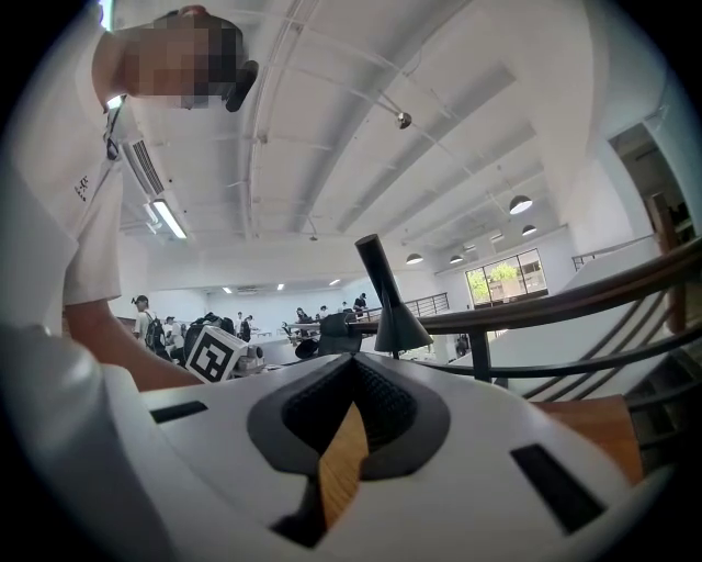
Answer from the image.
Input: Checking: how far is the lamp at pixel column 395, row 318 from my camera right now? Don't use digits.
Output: Thirty-four centimetres.
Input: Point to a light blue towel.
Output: No light blue towel visible.
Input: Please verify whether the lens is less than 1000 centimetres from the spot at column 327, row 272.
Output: Yes.
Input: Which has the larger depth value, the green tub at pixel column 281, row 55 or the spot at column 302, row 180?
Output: Not visible.
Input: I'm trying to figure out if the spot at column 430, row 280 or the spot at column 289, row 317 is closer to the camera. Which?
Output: The spot at column 289, row 317.
